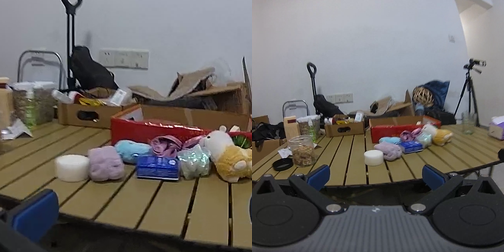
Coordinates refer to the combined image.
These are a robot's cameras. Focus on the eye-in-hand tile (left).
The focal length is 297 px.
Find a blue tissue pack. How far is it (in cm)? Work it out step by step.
Position in the image: (157, 166)
Edges: (136, 167), (180, 169)
Apparent size = sqrt((180 - 136)^2 + (169 - 167)^2) = 44 px
True size ≈ 7.6 cm
Depth = focal length * true size / apparent size = 297 * 7.6 / 44 = 51.3 cm
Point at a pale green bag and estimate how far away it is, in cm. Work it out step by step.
Position in the image: (194, 161)
Edges: (191, 148), (198, 178)
Apparent size = sqrt((198 - 191)^2 + (178 - 148)^2) = 31 px
True size ≈ 5.5 cm
Depth = focal length * true size / apparent size = 297 * 5.5 / 31 = 52.7 cm
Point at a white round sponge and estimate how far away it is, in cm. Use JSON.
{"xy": [72, 167], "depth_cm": 47.4}
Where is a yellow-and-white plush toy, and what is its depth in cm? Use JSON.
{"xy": [236, 153], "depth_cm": 50.0}
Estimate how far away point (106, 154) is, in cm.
49.7
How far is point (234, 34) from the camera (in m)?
1.299
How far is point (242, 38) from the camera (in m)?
1.295
